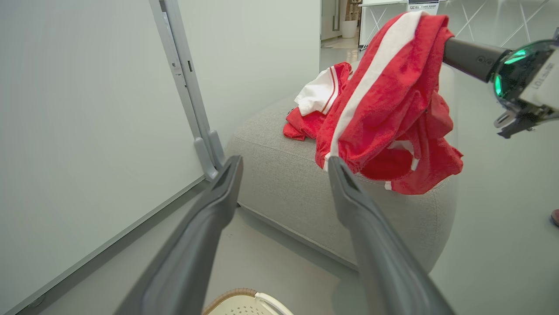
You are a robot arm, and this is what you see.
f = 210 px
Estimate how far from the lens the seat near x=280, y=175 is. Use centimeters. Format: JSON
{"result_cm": 49.3}
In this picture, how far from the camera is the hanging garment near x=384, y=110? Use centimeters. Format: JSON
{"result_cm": 17.3}
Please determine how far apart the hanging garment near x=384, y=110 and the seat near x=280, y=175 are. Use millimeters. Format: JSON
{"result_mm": 342}
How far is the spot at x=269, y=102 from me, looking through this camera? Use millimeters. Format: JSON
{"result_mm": 1097}
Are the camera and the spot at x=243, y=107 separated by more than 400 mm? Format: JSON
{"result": true}
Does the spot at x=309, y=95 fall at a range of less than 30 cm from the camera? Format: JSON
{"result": false}
